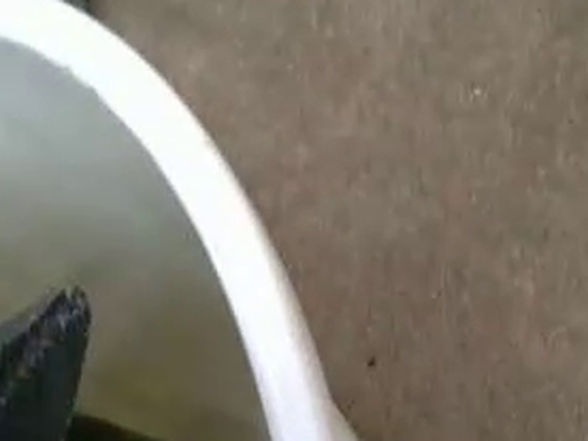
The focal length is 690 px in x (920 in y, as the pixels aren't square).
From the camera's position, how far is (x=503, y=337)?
0.369 metres

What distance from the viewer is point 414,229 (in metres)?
0.403

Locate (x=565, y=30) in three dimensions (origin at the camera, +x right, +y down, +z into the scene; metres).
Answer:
(0.155, -0.081, 0.405)

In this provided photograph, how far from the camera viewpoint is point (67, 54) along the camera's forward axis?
0.501 ft

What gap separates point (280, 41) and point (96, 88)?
329 millimetres

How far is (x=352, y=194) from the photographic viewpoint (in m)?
0.422

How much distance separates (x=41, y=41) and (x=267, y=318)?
0.073m

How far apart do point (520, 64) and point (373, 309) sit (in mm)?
137

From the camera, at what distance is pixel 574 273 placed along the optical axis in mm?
367

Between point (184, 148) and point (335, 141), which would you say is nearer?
point (184, 148)

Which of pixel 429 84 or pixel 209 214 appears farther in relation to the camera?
pixel 429 84

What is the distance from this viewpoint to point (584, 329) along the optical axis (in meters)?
0.357

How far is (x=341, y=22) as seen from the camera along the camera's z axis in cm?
45.6

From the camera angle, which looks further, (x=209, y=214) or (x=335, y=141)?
(x=335, y=141)

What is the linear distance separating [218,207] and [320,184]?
0.300 meters

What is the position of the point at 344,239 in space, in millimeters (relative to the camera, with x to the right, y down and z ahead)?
(29, 9, 416)

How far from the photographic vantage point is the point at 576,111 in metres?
0.391

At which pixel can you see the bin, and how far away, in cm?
(47, 171), 19.2 cm
